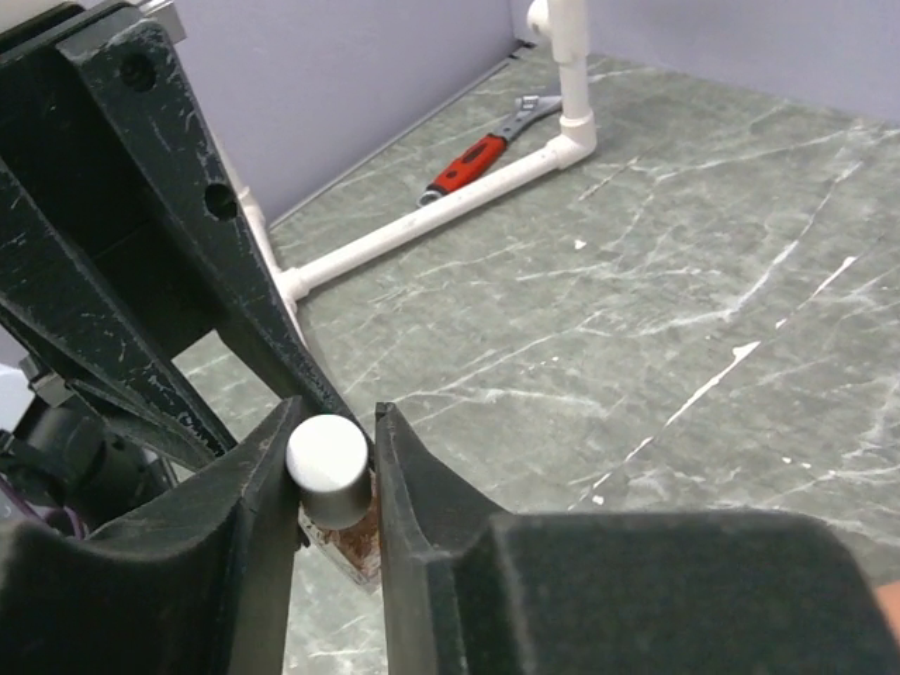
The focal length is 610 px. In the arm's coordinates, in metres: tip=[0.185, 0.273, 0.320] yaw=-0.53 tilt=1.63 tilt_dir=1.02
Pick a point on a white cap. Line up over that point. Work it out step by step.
White cap: pixel (325, 446)
Going straight down, the gripper lands: below the picture
Offset right in the picture ≈ 0.006 m
Offset up in the picture ≈ -0.024 m, after correcting for the viewing angle (in raw pixels, the point is above the landing spot)
Picture right, in the arm's axes = (cos(yaw), sin(yaw)) = (cos(-0.53), sin(-0.53)) = (0.863, -0.506)
Picture up, in the arm's axes = (-sin(yaw), cos(yaw)) = (0.506, 0.863)
Move = offset right * picture right + offset up * picture up = 0.006 * (0.863, -0.506) + (-0.024) * (0.506, 0.863) = (-0.007, -0.024) m
Goal = tip + move = (0.185, 0.273) + (-0.007, -0.024) = (0.178, 0.249) m
Length of the move = sqrt((-0.007)^2 + (-0.024)^2) = 0.025 m
Lined up before moving (within 0.02 m)? 0.025 >= 0.02, so no
